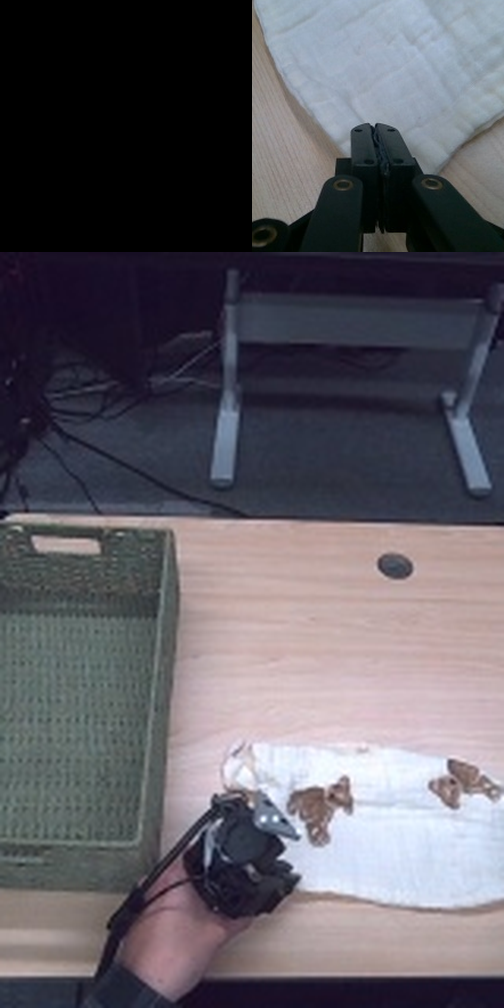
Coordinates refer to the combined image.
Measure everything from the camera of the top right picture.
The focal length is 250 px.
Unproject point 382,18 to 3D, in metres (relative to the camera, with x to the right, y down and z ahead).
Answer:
(0.003, -0.065, 0.151)

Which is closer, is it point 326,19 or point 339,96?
point 339,96

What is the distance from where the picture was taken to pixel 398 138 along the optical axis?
0.089 metres

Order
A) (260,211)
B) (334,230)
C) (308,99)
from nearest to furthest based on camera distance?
(334,230)
(260,211)
(308,99)

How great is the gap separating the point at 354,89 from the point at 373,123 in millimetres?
27

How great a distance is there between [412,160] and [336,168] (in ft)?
0.081

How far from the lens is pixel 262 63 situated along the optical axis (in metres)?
0.148

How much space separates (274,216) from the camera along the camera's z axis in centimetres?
11.3

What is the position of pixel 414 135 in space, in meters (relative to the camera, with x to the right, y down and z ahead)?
(0.017, 0.004, 0.122)

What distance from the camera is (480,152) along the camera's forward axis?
0.116 meters

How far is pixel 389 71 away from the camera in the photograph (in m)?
0.137

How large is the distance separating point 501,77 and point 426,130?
0.046m

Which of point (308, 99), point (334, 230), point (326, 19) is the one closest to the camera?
point (334, 230)

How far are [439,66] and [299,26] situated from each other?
0.092 metres

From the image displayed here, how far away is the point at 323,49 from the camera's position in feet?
0.482

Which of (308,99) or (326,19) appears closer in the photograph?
(308,99)

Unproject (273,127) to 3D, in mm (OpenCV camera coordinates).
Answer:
(-57, 1, 130)

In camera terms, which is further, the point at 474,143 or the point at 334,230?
the point at 474,143

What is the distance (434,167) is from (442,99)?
0.113ft

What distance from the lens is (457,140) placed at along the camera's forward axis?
119 millimetres

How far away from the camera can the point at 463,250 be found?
0.160 feet

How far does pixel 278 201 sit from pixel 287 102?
54 millimetres

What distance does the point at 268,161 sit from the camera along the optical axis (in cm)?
12.3
